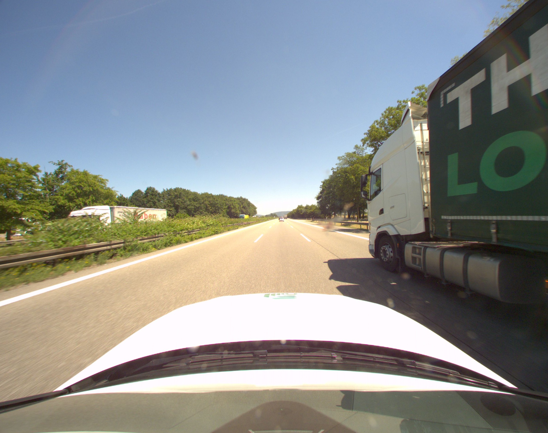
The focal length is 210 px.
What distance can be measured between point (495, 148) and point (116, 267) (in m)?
9.42

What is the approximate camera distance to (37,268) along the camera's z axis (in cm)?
559

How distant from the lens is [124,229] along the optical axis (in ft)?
30.6

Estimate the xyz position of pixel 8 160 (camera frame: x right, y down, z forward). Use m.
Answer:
(-30.30, -6.12, 23.07)

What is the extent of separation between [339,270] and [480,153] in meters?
3.90

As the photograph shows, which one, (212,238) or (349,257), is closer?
(349,257)

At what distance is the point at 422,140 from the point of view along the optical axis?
4141 mm

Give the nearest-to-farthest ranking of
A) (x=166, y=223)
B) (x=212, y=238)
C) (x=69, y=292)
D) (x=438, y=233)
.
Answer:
(x=438, y=233) < (x=69, y=292) < (x=166, y=223) < (x=212, y=238)

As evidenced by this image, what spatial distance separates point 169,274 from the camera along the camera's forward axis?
564cm

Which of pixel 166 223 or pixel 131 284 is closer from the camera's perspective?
pixel 131 284

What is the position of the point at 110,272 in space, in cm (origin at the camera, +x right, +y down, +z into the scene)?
(-496, 166, 607)

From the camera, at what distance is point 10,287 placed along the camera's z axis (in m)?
4.88

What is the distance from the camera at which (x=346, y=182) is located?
3826 centimetres

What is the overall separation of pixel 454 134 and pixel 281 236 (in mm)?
13733

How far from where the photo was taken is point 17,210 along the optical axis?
2324cm

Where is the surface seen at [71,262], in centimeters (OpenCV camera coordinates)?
(-648, 146, 643)

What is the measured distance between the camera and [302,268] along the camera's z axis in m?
5.99

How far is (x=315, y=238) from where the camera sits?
1448cm

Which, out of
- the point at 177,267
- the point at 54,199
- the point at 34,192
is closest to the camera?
the point at 177,267

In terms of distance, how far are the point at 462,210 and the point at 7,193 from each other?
1661 inches

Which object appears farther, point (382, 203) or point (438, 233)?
point (382, 203)

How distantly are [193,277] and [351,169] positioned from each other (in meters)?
36.0

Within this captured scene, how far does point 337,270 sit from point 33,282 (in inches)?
311
